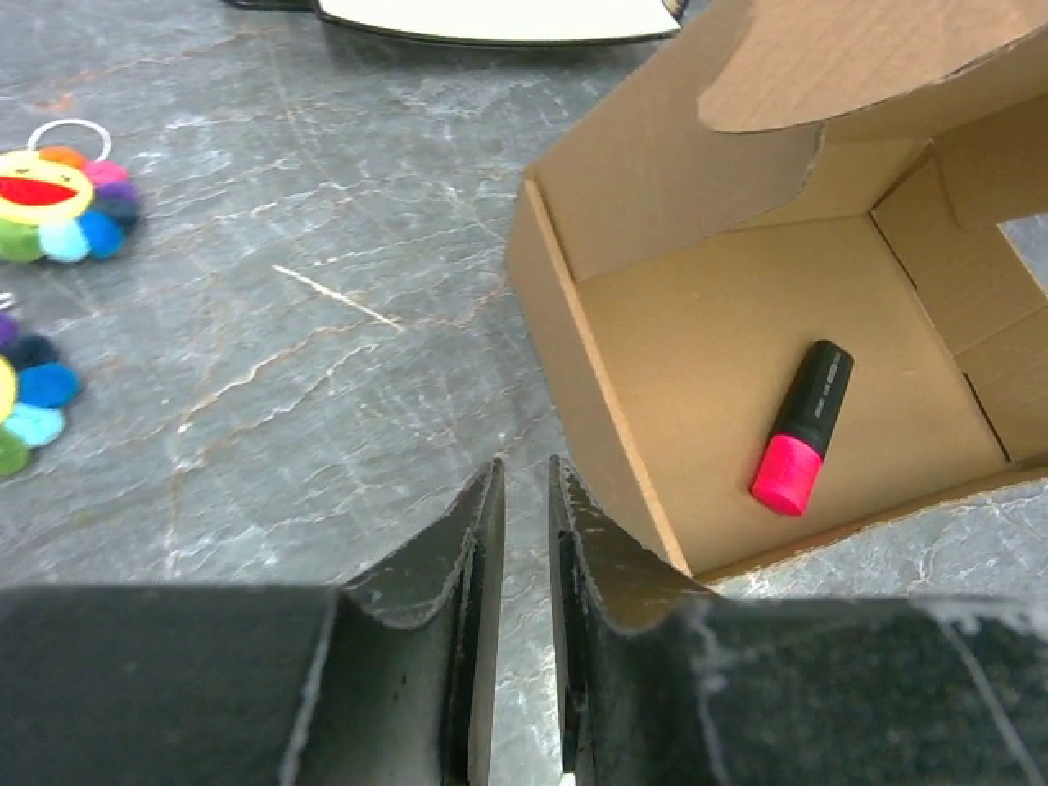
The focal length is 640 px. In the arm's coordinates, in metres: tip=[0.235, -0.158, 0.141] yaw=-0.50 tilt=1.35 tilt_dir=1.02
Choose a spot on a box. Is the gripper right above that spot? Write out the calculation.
Box: pixel (740, 176)
Spot straight below the gripper: (454, 580)
Offset right in the image ≈ 0.052 m
Offset up in the image ≈ 0.080 m
Image right, in the arm's axes = (cos(yaw), sin(yaw)) = (cos(-0.50), sin(-0.50)) = (0.878, -0.479)
Image up, in the arm's axes = (-sin(yaw), cos(yaw)) = (0.479, 0.878)
Move = offset right * image right + offset up * image up = 0.052 * (0.878, -0.479) + 0.080 * (0.479, 0.878) = (0.084, 0.045) m
Goal = tip + move = (0.235, -0.158) + (0.084, 0.045) = (0.319, -0.113) m
Length of the move = sqrt(0.084^2 + 0.045^2) = 0.095 m
Lined up (within 0.02 m)? 0.095 >= 0.02, so no
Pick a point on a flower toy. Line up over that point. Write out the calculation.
Flower toy: pixel (67, 205)
Spot straight below the gripper: (454, 580)
Offset right in the image ≈ -0.174 m
Offset up in the image ≈ 0.141 m
Image right, in the arm's axes = (cos(yaw), sin(yaw)) = (cos(-0.50), sin(-0.50)) = (0.878, -0.479)
Image up, in the arm's axes = (-sin(yaw), cos(yaw)) = (0.479, 0.878)
Move = offset right * image right + offset up * image up = -0.174 * (0.878, -0.479) + 0.141 * (0.479, 0.878) = (-0.085, 0.207) m
Goal = tip + move = (0.235, -0.158) + (-0.085, 0.207) = (0.150, 0.049) m
Length of the move = sqrt((-0.085)^2 + 0.207^2) = 0.224 m
Lined up before the move (within 0.02 m)? 0.224 >= 0.02, so no
